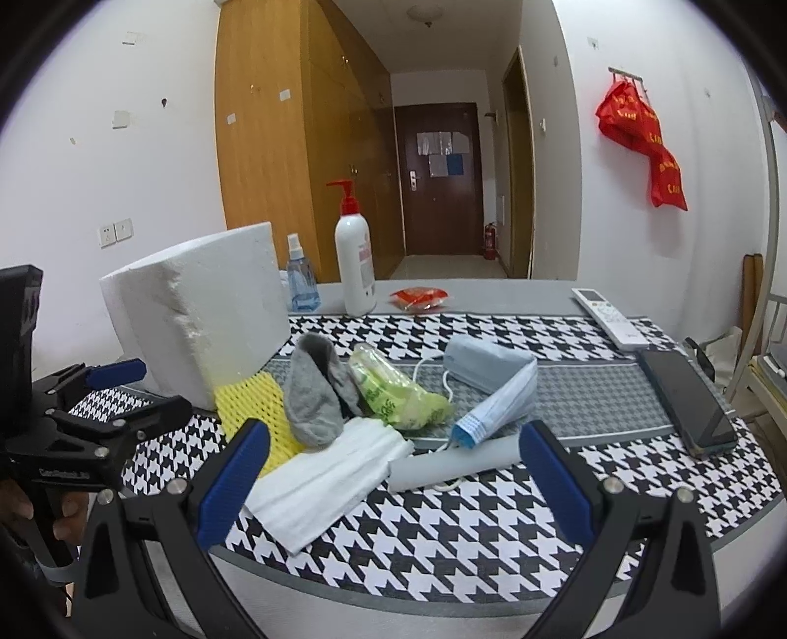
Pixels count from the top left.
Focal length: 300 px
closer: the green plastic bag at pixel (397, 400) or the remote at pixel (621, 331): The green plastic bag
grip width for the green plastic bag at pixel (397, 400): 1.5 in
